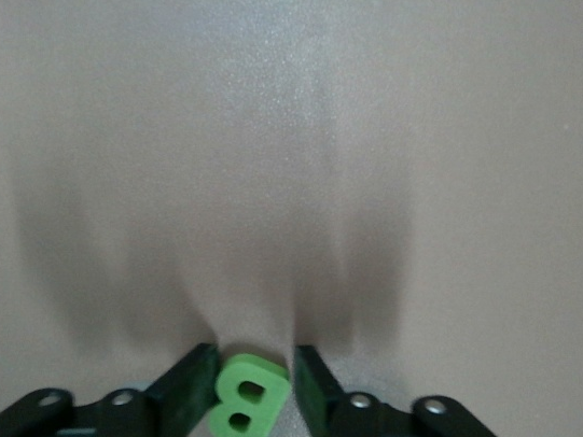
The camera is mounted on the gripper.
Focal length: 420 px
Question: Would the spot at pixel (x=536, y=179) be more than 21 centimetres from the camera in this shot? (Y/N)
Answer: N

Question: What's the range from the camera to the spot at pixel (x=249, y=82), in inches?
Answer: 5.5 inches

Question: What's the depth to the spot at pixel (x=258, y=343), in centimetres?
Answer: 15.0 centimetres

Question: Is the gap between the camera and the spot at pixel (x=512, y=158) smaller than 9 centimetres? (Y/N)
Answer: N

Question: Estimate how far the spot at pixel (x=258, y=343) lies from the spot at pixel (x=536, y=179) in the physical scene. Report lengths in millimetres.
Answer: 114 millimetres

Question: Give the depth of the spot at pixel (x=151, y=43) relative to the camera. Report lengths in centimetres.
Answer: 13.7 centimetres

